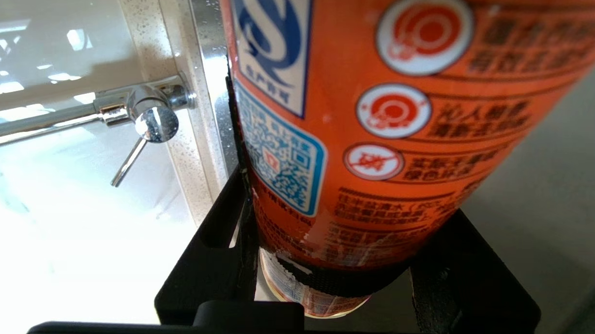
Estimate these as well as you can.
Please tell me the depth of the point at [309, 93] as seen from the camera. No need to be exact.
Approx. 0.05 metres
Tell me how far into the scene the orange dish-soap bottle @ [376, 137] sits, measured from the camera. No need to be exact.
Approx. 0.05 metres
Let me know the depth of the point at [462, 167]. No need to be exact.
Approx. 0.06 metres
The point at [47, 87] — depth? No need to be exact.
Approx. 0.40 metres
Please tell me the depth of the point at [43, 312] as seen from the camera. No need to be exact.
Approx. 0.54 metres
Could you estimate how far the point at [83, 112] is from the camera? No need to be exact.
Approx. 0.38 metres
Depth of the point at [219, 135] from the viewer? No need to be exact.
Approx. 0.44 metres
